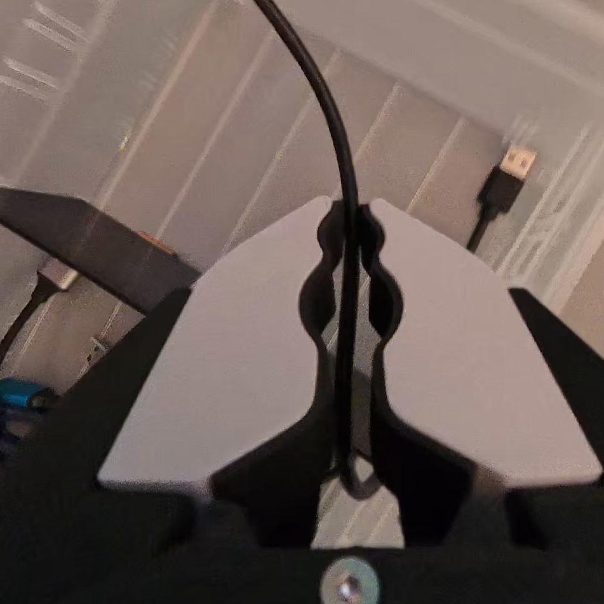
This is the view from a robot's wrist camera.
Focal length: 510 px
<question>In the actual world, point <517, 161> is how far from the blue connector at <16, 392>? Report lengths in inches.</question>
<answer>approx 10 inches</answer>
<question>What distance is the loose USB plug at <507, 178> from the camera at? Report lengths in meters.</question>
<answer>0.21 meters, roughly.</answer>
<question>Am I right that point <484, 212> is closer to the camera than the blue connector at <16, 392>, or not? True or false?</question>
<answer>true</answer>
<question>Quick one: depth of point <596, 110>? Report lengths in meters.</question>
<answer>The depth is 0.15 meters.</answer>
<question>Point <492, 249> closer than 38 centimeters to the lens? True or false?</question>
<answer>true</answer>
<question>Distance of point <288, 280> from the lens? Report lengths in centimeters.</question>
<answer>It's about 10 centimeters away.</answer>
